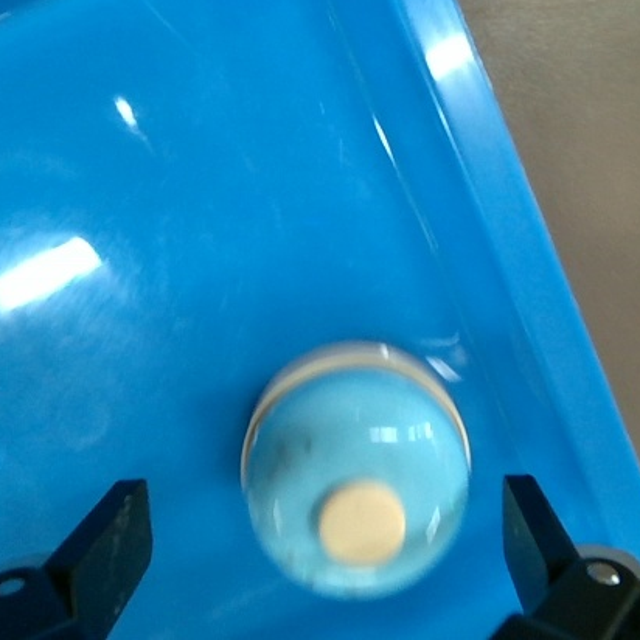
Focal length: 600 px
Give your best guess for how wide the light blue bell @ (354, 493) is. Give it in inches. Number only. 2.3
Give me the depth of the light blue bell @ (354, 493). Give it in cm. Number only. 14.4
